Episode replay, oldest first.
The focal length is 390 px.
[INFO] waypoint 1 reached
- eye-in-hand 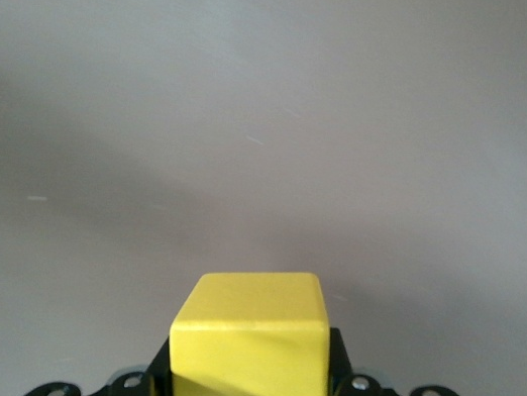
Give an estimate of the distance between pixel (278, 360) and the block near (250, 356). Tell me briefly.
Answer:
Just about 0.4 inches.
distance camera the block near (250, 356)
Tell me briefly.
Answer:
Around 4.8 inches.
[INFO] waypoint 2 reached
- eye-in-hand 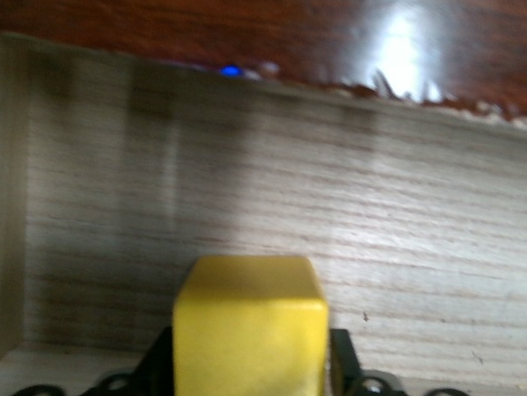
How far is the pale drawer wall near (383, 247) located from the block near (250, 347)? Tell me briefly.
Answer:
approx 3.1 inches
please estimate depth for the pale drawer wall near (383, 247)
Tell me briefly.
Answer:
That's 6.6 inches.
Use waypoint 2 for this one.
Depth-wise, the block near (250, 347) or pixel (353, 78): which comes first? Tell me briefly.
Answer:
That would be pixel (353, 78).
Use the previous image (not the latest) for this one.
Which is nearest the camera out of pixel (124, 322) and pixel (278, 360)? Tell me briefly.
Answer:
The nearer one is pixel (278, 360).
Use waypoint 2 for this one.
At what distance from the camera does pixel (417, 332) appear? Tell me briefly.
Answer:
Roughly 6.9 inches.
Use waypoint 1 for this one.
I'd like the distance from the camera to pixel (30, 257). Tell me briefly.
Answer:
The depth is 13.5 inches.
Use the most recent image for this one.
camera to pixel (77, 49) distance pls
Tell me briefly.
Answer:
It's 3.0 inches away.
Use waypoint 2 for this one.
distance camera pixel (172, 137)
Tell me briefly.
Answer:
Somewhere near 6.3 inches.
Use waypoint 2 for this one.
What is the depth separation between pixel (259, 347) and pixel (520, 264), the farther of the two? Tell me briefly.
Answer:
Approximately 2.0 inches.
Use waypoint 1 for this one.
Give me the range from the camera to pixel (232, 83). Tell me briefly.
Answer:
Close to 11.7 inches.
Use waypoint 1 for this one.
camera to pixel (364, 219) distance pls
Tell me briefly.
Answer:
Roughly 11.7 inches from the viewpoint.
